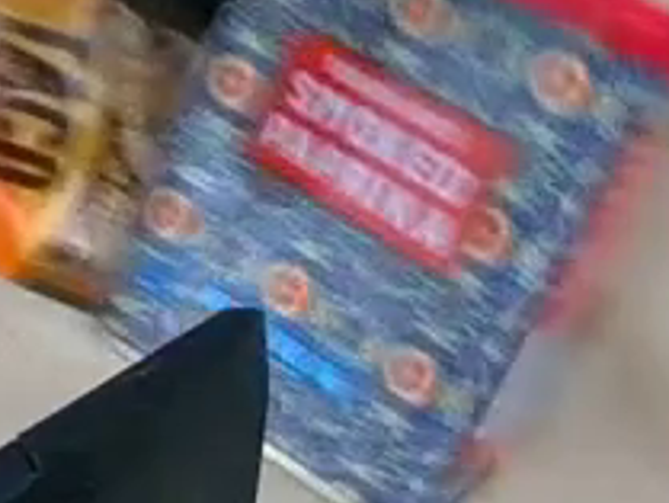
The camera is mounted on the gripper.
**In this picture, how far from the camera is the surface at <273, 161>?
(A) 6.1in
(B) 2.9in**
A

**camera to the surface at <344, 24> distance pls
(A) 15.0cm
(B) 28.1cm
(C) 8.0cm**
A

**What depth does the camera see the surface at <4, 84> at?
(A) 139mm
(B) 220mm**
B

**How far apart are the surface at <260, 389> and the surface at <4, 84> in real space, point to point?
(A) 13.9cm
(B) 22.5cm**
A

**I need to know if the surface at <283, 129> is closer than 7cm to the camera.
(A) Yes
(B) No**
B

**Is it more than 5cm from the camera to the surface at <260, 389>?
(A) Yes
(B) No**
A

